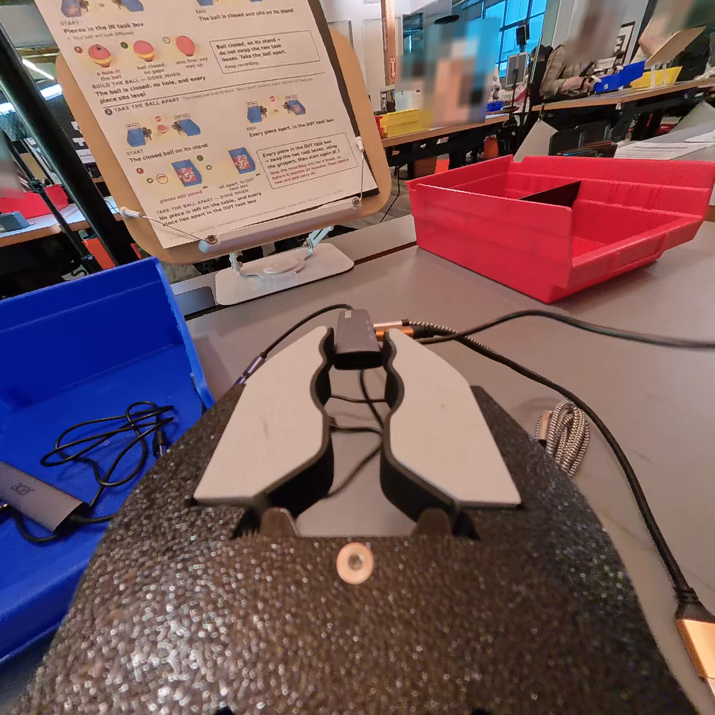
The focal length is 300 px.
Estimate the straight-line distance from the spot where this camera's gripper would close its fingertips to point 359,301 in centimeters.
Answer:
26.8

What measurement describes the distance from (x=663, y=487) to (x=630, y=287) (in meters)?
0.260

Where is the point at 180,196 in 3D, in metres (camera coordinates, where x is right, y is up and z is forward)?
(-0.199, 0.181, 0.337)

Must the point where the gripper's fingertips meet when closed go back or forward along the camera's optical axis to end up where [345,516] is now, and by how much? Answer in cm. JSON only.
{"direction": "forward", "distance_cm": 4.6}

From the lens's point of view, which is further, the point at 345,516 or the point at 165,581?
the point at 345,516

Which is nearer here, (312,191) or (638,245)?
(638,245)

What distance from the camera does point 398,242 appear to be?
562 mm

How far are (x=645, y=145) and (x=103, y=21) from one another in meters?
1.207

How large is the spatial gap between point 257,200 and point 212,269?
1.772 metres

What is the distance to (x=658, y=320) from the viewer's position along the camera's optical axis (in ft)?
0.950

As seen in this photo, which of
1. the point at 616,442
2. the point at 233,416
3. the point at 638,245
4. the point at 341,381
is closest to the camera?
the point at 233,416

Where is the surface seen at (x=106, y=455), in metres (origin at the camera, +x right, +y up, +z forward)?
(-0.209, -0.082, 0.250)

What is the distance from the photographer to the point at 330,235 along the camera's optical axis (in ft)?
7.138

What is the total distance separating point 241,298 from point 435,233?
31.3 cm

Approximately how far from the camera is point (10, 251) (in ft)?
4.196

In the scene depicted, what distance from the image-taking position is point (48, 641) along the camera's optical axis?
160 millimetres

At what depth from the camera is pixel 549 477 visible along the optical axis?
6.7 cm

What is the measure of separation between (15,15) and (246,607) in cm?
780.8

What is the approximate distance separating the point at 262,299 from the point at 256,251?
5.631 feet

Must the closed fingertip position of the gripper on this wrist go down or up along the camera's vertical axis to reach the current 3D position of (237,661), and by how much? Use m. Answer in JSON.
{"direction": "down", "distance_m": 0.051}

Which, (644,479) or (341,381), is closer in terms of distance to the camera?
(644,479)

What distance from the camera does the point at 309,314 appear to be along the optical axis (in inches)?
15.58

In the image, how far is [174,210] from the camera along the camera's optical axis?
335 mm

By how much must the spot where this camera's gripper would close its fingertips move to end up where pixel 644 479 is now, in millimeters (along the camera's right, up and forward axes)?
(173, -84, 37)

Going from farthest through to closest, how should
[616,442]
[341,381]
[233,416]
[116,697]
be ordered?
[341,381], [616,442], [233,416], [116,697]

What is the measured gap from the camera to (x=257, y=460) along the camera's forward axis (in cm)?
7.0

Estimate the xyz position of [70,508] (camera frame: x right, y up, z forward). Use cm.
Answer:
(-19.4, -10.2, 20.3)
